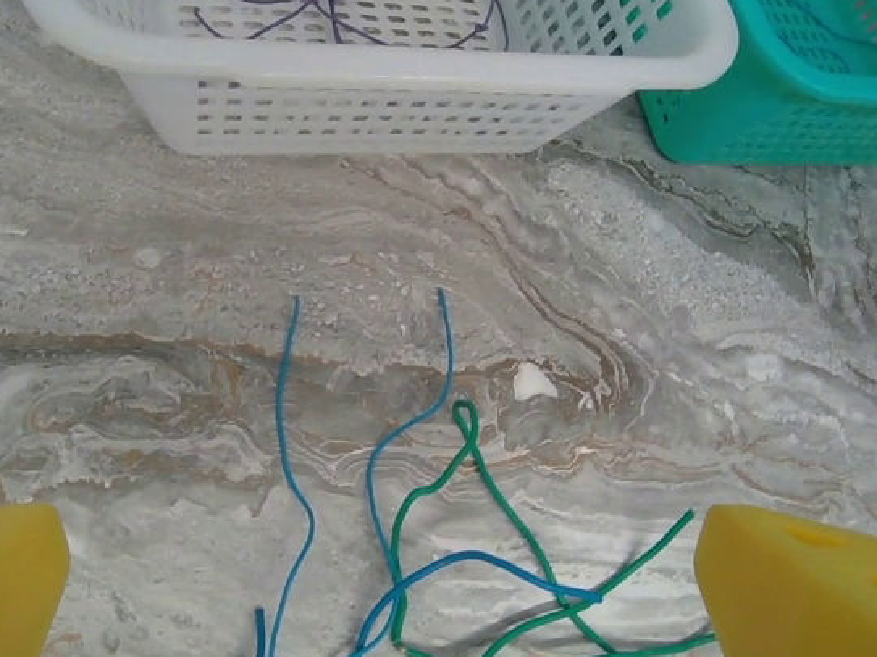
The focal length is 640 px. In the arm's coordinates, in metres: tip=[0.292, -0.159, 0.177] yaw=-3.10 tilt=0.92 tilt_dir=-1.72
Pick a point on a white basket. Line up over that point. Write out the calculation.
White basket: pixel (616, 10)
Where the gripper would land: (276, 579)
Offset right in the image ≈ 0.134 m
Offset up in the image ≈ 0.244 m
Image right, in the arm's axes = (cos(yaw), sin(yaw)) = (cos(-3.10), sin(-3.10)) = (-0.999, -0.042)
Image up, in the arm's axes = (-sin(yaw), cos(yaw)) = (0.042, -0.999)
Move = offset right * image right + offset up * image up = 0.134 * (-0.999, -0.042) + 0.244 * (0.042, -0.999) = (-0.124, -0.249) m
Goal = tip + move = (0.292, -0.159) + (-0.124, -0.249) = (0.168, -0.408) m
Length of the move = sqrt((-0.124)^2 + (-0.249)^2) = 0.278 m
Lined up to begin with (within 0.02 m)? 0.278 >= 0.02, so no
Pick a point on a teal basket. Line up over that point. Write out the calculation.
Teal basket: pixel (795, 100)
Where the gripper would land: (276, 579)
Offset right in the image ≈ 0.202 m
Offset up in the image ≈ 0.190 m
Image right, in the arm's axes = (cos(yaw), sin(yaw)) = (cos(-3.10), sin(-3.10)) = (-0.999, -0.042)
Image up, in the arm's axes = (-sin(yaw), cos(yaw)) = (0.042, -0.999)
Move = offset right * image right + offset up * image up = 0.202 * (-0.999, -0.042) + 0.190 * (0.042, -0.999) = (-0.194, -0.198) m
Goal = tip + move = (0.292, -0.159) + (-0.194, -0.198) = (0.098, -0.357) m
Length of the move = sqrt((-0.194)^2 + (-0.198)^2) = 0.277 m
Lined up to begin with (within 0.02 m)? 0.277 >= 0.02, so no
